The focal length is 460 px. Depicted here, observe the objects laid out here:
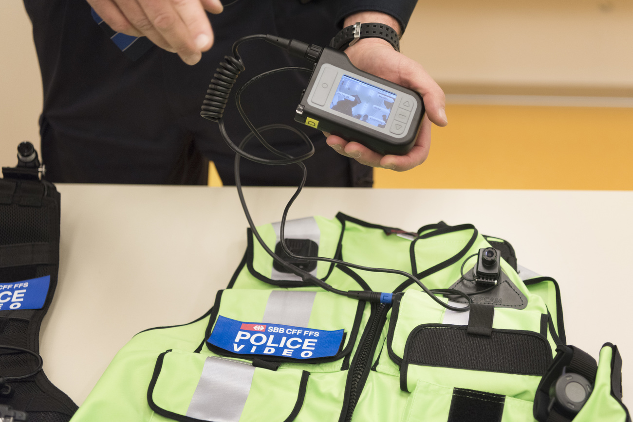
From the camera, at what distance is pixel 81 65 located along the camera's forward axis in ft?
2.96

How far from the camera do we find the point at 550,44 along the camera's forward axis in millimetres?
2145

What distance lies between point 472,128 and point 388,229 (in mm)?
1795

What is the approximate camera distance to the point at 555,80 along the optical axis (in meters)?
2.19

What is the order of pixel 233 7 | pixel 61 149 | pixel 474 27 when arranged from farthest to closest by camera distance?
pixel 474 27
pixel 61 149
pixel 233 7

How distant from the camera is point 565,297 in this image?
76 cm

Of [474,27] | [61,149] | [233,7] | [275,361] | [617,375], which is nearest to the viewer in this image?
[617,375]

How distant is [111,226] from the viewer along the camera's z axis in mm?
918

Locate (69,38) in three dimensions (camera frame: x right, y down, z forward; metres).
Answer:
(-0.47, -0.33, 0.88)

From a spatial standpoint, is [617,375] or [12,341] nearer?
[617,375]

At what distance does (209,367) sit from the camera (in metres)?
0.62

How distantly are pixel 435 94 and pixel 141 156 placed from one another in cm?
66

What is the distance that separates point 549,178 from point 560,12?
2.53 feet

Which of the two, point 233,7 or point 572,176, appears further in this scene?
point 572,176

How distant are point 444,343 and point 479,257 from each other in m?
0.15

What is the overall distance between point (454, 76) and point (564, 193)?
4.81ft

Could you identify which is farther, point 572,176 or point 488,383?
point 572,176

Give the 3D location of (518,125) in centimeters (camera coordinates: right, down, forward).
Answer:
(104, -44, 238)

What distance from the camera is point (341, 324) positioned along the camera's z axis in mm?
679

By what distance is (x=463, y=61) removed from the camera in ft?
7.25

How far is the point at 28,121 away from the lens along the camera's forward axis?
6.25ft

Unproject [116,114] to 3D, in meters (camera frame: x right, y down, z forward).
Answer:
(-0.41, -0.20, 0.95)

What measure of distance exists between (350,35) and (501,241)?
17.0 inches
